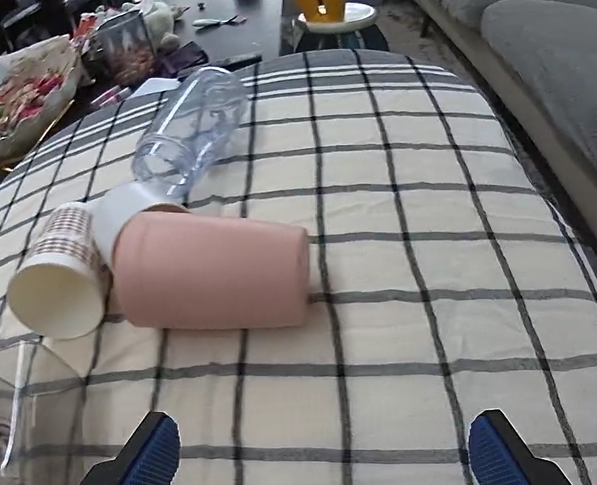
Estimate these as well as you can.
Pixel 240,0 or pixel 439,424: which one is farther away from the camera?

pixel 240,0

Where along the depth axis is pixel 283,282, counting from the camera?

Around 230 millimetres.

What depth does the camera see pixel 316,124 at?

Maybe 411 millimetres.

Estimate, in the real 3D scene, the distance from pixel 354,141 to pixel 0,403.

That's roughly 337 millimetres.

